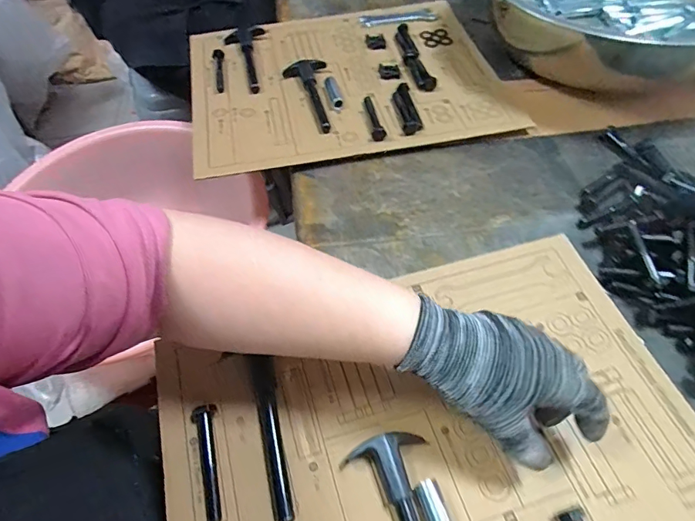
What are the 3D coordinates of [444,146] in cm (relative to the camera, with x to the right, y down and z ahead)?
(10.8, -12.9, 50.3)

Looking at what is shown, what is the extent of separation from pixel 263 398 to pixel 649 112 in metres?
0.538

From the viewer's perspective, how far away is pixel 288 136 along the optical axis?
50.8 cm

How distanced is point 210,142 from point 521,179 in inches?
13.97

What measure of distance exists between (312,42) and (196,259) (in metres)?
0.499

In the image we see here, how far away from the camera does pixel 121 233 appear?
0.770 ft

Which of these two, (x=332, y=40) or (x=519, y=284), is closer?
(x=519, y=284)

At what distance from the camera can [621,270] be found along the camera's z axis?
399 millimetres

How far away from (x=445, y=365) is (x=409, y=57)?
0.471 metres

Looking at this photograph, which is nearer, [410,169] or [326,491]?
[326,491]

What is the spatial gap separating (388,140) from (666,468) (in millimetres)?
375

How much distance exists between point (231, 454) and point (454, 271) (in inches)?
9.36

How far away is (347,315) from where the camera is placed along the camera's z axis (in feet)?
0.877

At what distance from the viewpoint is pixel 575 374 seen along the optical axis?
27.1 cm

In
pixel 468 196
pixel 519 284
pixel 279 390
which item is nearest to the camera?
pixel 279 390

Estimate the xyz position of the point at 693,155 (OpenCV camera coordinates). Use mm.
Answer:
(372, -113, 499)

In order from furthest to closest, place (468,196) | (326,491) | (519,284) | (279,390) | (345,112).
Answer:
(345,112)
(468,196)
(519,284)
(279,390)
(326,491)

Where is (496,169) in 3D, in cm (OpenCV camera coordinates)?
(16.0, -9.9, 49.0)

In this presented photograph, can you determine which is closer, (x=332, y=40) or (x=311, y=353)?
(x=311, y=353)

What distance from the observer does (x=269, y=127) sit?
0.516 meters

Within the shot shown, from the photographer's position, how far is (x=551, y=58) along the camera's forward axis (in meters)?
0.560

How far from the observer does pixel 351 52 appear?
2.011ft

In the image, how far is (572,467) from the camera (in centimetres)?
31.4
